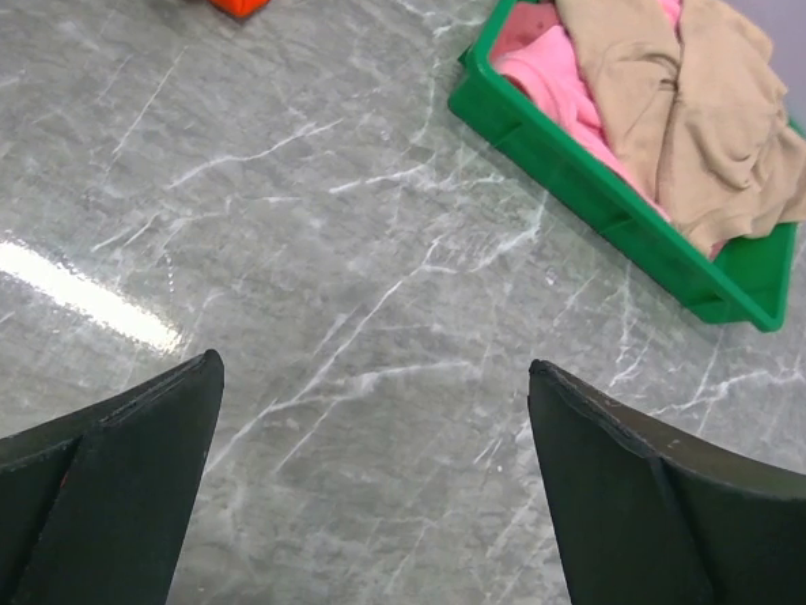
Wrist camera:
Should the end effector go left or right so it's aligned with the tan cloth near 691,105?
right
